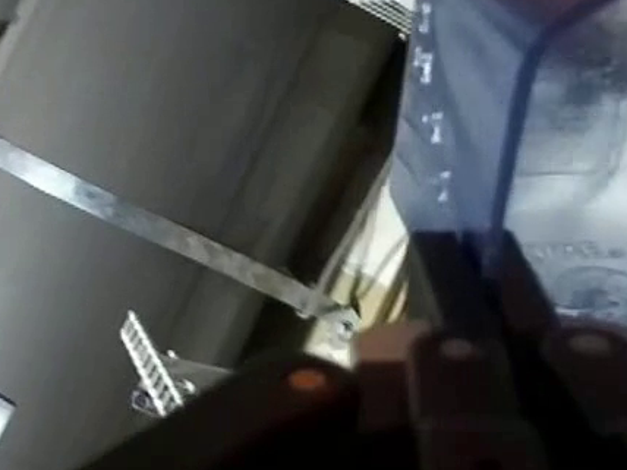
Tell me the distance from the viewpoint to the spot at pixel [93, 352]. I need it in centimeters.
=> 136.4
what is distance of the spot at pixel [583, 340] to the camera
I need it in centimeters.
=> 13.1
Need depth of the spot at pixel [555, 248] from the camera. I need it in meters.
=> 0.183
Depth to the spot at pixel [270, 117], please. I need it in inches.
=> 53.1
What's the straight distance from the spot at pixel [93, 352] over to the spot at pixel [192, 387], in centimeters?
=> 47.4
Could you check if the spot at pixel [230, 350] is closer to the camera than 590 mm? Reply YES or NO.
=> NO
